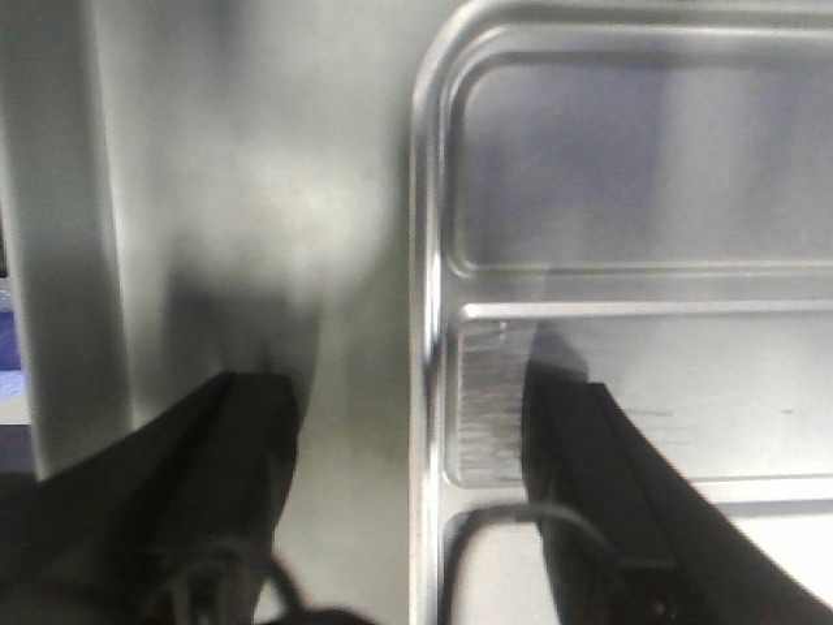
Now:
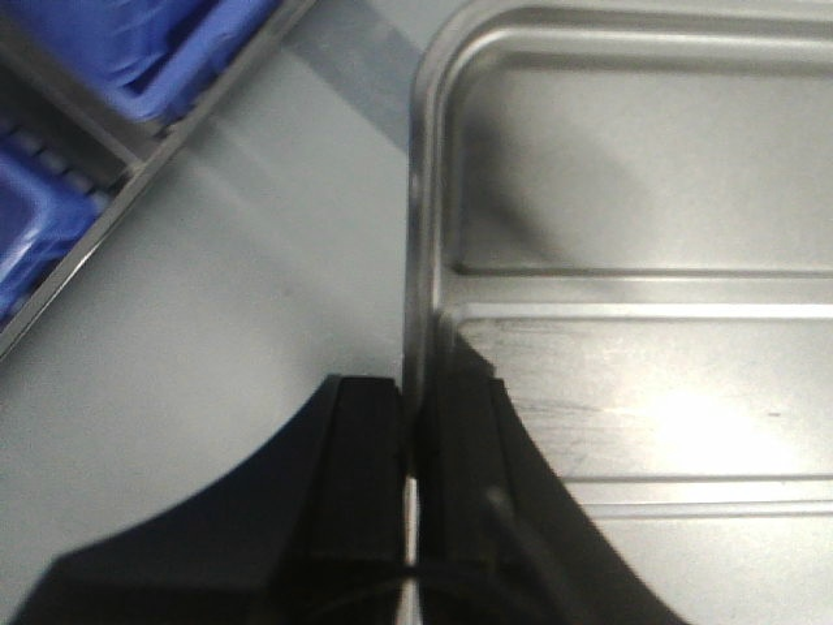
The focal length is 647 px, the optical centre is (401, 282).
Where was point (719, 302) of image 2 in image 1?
[736, 300]
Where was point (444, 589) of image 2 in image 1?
on the gripper
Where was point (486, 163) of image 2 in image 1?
[491, 162]
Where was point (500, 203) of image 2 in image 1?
[506, 203]
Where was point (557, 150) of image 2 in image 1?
[568, 146]
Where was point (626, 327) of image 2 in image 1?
[638, 327]
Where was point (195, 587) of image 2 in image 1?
on the gripper
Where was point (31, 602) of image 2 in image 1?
on the gripper
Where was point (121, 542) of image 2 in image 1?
on the gripper
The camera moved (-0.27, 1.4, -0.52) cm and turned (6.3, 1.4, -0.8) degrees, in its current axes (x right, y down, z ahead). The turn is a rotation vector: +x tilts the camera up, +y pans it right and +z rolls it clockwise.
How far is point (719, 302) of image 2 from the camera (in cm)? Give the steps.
Same point in image 1: (736, 300)
Lens distortion: small
With the camera's turn undone = (736, 300) rotated by (-6.3, -1.4, 0.8) degrees = (718, 376)
Shift in y = 376 - 302 = 74 px
Pixels from centre = 376 - 282 = 94 px
Depth = (focal length * move down - pixels from centre * move ahead) / shift = (647 * 1.4 - 94 * (-0.52)) / 74 = (905.8 - (-48.88)) / 74 = 954.68 / 74 = 12.9 cm
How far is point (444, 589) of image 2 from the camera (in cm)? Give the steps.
Same point in image 1: it moves with the camera, so can't triangulate
Depth by eye ≈ 6.9 cm
